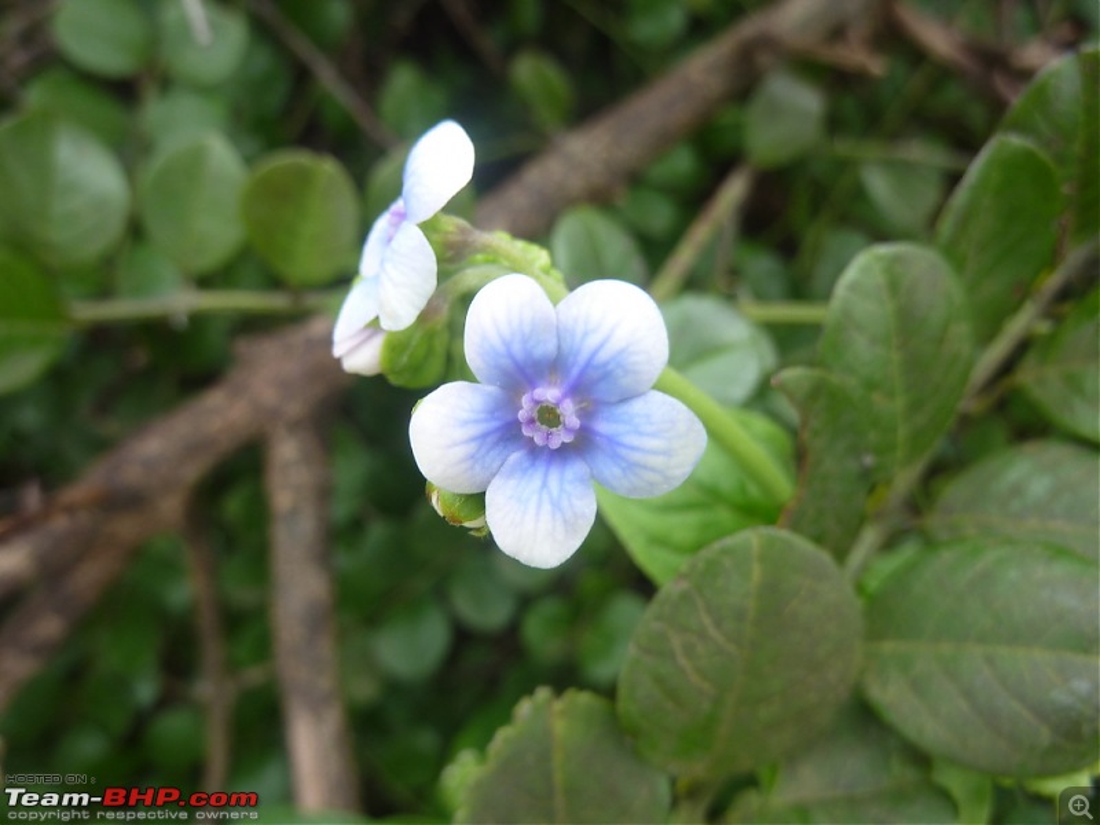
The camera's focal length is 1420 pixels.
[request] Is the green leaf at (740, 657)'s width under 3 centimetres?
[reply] yep
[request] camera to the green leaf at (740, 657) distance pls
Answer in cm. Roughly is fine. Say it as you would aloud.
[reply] ten centimetres
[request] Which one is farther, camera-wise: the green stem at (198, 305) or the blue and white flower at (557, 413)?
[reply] the green stem
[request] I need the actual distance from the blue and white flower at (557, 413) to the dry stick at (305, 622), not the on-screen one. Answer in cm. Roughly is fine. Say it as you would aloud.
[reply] six centimetres
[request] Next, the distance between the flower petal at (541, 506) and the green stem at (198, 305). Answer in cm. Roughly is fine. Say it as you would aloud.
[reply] six centimetres
